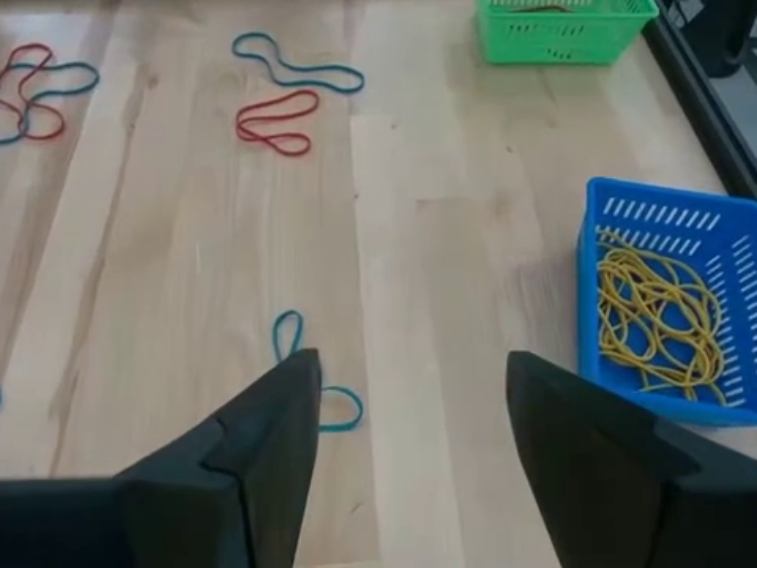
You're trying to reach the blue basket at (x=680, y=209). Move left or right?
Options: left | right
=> right
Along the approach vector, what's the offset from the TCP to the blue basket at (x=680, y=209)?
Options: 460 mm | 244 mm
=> 244 mm
